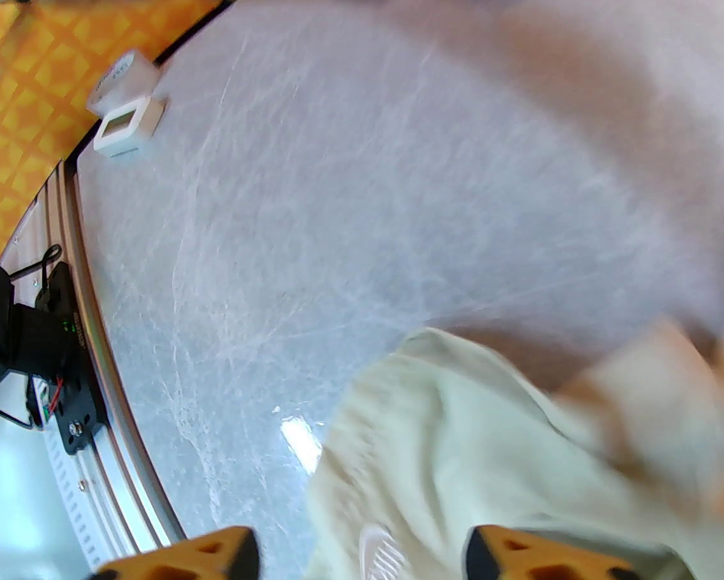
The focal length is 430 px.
What depth would a depth sensor at the camera report for the spot at pixel x=432, y=45? Tell me briefly.
Answer: Around 0.287 metres.
How far away from the viewer does the spot at pixel x=34, y=439 sit? Tell me briefly.
Answer: 0.320 metres or so.
Could you estimate how far the spot at pixel x=437, y=518 is from the camera? Tell me briefly.
Answer: Approximately 0.172 metres.
